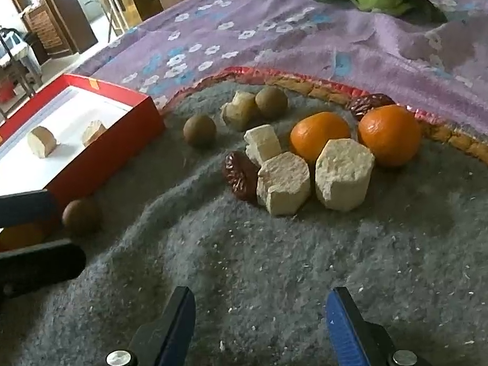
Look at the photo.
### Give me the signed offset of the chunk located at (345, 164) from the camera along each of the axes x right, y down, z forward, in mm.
(41, -23, 144)

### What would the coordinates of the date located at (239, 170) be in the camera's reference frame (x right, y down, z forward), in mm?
(-9, -24, 177)

